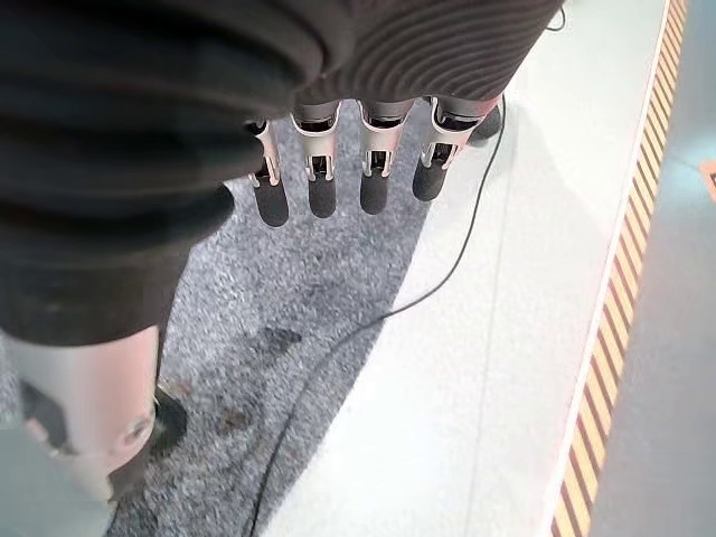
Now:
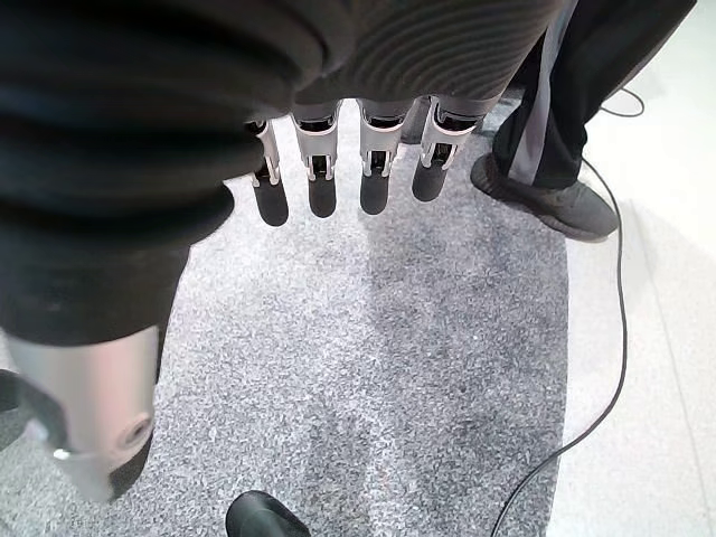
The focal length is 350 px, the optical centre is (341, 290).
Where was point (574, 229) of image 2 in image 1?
hidden
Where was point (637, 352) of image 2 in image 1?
[474, 247]
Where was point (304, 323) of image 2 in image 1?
hidden
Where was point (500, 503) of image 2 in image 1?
[327, 350]
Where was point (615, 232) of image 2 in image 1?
[496, 136]
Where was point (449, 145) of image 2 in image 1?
on the gripper
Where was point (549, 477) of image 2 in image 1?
[373, 333]
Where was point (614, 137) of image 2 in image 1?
hidden
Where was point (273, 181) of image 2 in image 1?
on the gripper
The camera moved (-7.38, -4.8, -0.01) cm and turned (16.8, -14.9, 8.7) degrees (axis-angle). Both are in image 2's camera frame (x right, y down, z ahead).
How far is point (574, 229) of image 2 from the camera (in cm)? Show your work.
Match in image 1: hidden, so can't triangulate
Depth ≈ 70.8 cm
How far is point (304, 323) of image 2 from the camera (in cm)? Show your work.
Match in image 1: hidden, so can't triangulate
Depth ≈ 59.7 cm
